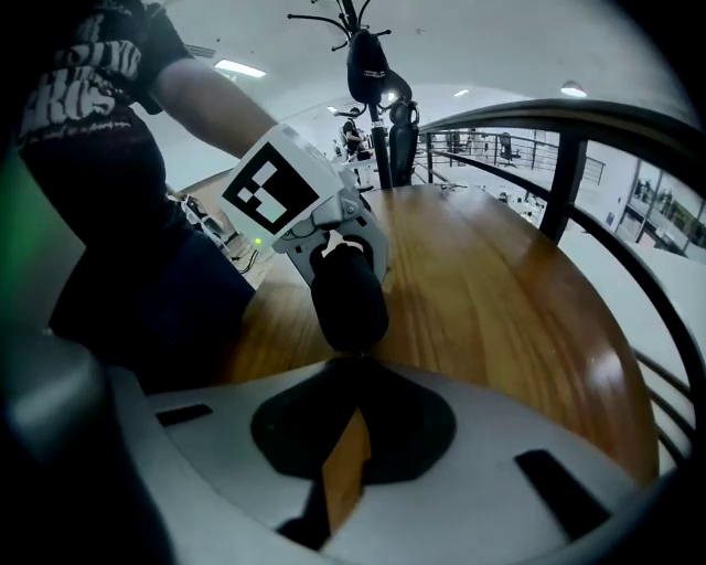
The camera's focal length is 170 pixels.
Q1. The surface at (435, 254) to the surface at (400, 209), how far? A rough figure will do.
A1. roughly 0.23 metres

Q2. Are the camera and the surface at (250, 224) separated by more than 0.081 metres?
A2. yes

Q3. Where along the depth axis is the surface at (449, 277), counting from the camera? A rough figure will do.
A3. roughly 0.23 metres

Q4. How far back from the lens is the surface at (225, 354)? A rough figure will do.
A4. roughly 0.21 metres

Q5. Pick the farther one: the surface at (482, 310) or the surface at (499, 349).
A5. the surface at (482, 310)

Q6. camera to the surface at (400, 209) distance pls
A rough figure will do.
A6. roughly 0.45 metres

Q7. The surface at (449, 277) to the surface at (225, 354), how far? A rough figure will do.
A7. roughly 0.36 metres

